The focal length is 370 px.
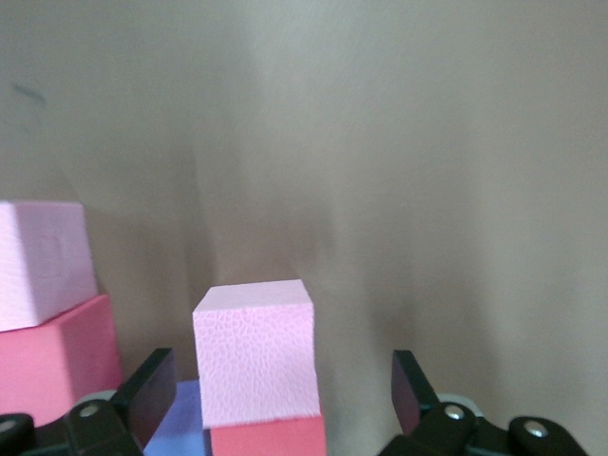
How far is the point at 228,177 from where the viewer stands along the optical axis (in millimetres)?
237

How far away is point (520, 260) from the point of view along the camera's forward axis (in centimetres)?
25.9

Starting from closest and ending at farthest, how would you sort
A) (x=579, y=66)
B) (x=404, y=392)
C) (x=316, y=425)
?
(x=404, y=392)
(x=316, y=425)
(x=579, y=66)

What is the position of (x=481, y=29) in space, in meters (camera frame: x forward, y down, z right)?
(0.245, -0.136, 0.117)

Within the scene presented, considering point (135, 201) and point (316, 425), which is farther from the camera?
point (135, 201)

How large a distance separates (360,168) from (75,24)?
19.7cm

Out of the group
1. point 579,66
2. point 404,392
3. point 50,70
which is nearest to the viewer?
point 404,392

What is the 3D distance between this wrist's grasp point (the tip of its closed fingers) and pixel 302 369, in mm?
8

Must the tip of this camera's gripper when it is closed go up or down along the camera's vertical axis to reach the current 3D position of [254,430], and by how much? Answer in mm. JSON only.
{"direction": "down", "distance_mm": 27}

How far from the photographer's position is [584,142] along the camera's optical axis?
0.843 feet

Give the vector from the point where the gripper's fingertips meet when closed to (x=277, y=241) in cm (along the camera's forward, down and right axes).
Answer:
(7.9, -5.6, -0.9)

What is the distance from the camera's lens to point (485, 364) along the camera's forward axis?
0.861 feet

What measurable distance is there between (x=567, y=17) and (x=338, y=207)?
0.204 meters

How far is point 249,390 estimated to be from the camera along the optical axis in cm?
16.3

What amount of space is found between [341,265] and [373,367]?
0.075 meters

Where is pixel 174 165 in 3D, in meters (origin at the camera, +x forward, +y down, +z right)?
(0.234, -0.042, -0.084)

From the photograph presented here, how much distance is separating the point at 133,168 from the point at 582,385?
0.352 metres

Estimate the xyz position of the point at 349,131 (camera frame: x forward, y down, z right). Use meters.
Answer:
(0.242, -0.066, 0.028)

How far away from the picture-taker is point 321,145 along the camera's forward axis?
24.1 centimetres

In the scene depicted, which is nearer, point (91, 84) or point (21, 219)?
point (21, 219)

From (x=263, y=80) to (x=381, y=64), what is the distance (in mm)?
78

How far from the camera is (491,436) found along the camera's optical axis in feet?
0.332

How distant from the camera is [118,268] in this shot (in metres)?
0.236

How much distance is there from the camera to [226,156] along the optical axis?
236 millimetres

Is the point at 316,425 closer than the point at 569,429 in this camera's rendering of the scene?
Yes

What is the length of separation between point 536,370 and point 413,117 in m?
0.203

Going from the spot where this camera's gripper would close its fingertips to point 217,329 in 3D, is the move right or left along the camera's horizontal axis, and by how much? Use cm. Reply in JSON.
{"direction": "left", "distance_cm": 2.9}
